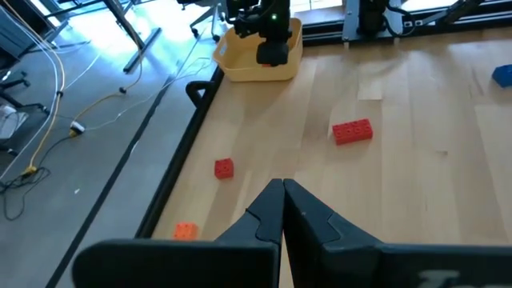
Suppose a half-photo thumbnail must exclude the small red block at 354,131. Which half, right or left, should it show?
Answer: Left
Project the centers of the small orange block at 186,231 and the small red block at 354,131 onto the image's horizontal axis. Which end of the resulting interval, right or left, comes from the small red block at 354,131?
Answer: Right
If the photo were flipped upside down, which of the small orange block at 186,231 or the small red block at 354,131 would end up nearer the bottom edge?
Answer: The small red block
